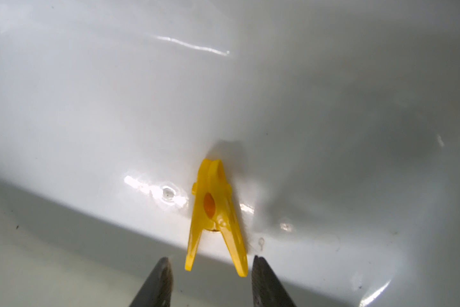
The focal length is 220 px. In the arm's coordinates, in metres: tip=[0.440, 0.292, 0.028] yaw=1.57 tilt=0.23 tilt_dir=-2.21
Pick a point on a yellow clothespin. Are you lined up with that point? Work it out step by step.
Yellow clothespin: pixel (214, 216)
Spot straight below the gripper: (215, 237)
Offset right in the image ≈ 0.001 m
Offset up in the image ≈ 0.021 m
Image right, in the arm's axes = (cos(yaw), sin(yaw)) = (cos(1.57), sin(1.57)) = (0.001, 1.000)
Image up, in the arm's axes = (-sin(yaw), cos(yaw)) = (-1.000, 0.001)
Move = offset right × image right + offset up × image up = 0.001 × (0.001, 1.000) + 0.021 × (-1.000, 0.001) = (-0.021, 0.001) m
New position = tip + move = (0.440, 0.292) + (-0.021, 0.001) = (0.419, 0.293) m
Distance to move = √((-0.021)² + 0.001²) = 0.021 m
Lined up (within 0.02 m)? 0.021 ≥ 0.02, so no
